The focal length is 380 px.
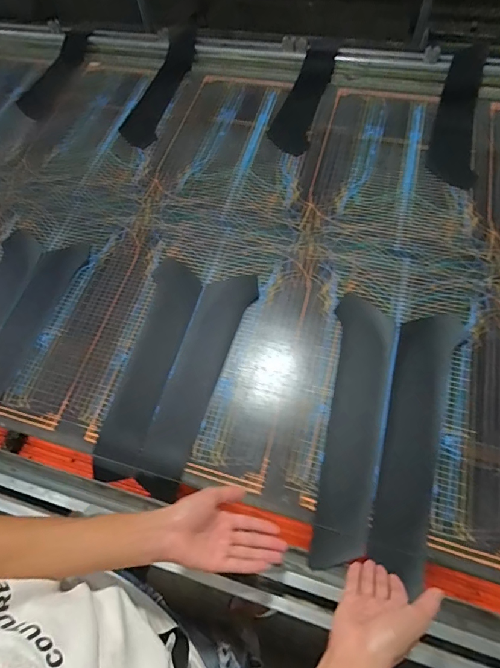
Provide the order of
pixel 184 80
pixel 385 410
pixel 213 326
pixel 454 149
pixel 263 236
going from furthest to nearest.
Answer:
pixel 184 80 → pixel 454 149 → pixel 263 236 → pixel 213 326 → pixel 385 410

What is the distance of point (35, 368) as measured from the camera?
29.30 inches

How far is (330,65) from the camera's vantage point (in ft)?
3.885

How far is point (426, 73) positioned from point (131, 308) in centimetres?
107.8

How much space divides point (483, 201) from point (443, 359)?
430mm

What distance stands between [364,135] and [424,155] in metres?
0.167

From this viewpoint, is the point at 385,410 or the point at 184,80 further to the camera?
the point at 184,80

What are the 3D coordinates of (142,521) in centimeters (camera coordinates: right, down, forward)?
(-12.7, 22.0, 44.8)

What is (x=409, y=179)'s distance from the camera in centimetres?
90.3

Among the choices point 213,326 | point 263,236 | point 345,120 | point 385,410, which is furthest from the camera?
point 345,120

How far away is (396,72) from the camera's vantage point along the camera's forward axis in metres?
1.108

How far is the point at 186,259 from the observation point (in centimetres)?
83.7

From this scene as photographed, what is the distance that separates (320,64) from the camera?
118.2 centimetres

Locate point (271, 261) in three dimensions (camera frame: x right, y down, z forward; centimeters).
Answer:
(4.7, -15.8, 82.1)

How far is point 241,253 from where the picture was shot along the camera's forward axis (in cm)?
84.0

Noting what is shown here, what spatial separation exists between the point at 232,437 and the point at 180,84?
1.133m

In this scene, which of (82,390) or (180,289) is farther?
(180,289)

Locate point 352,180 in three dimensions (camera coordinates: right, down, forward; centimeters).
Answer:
(25.2, -37.9, 92.6)

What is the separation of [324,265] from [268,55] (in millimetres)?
855

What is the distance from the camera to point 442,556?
1.879 feet

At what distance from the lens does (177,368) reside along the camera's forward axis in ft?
2.359

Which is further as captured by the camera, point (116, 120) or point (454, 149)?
point (116, 120)

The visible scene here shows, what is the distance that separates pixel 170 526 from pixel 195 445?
0.676 ft
